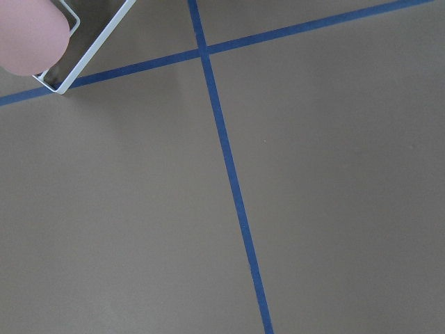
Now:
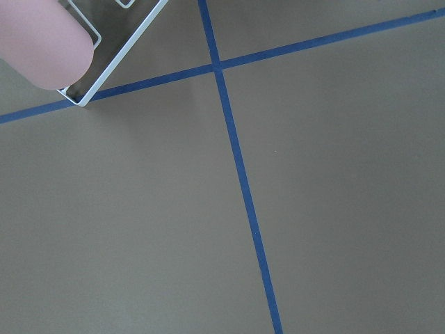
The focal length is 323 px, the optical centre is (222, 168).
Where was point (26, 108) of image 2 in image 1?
[2, 96]
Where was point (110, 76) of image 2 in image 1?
[90, 62]
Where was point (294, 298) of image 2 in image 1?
[284, 293]
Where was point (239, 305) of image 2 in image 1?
[227, 299]
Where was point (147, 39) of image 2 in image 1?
[129, 22]
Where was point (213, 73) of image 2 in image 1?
[199, 58]
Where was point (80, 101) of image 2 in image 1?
[58, 88]
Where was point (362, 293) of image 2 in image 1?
[353, 287]
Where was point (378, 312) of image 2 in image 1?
[369, 306]
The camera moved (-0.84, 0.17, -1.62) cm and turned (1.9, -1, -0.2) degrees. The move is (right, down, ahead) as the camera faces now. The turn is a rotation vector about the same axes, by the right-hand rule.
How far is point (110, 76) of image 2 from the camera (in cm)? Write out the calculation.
Same point in image 1: (90, 62)
Lens distortion: small
With the camera's turn undone = (90, 62) rotated by (-1.9, 1, 0.2) degrees = (98, 74)
Shift in x = 98 − 110 = -12 px
Pixels from centre = 98 − 222 = -124 px
Depth = (focal length × move right − pixels from centre × move ahead) ÷ shift = (323 × (-0.84) − (-124) × (-1.62)) ÷ (-12) = (-271.32 − 200.88) ÷ (-12) = -472.2 ÷ (-12) = 39.4 cm
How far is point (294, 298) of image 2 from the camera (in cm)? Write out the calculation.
Same point in image 1: (284, 293)
Lens distortion: small
With the camera's turn undone = (284, 293) rotated by (-1.9, 1, 0.2) degrees = (290, 306)
Shift in y = 306 − 298 = 8 px, too small to triangulate
Estimated depth ≈ 38.7 cm
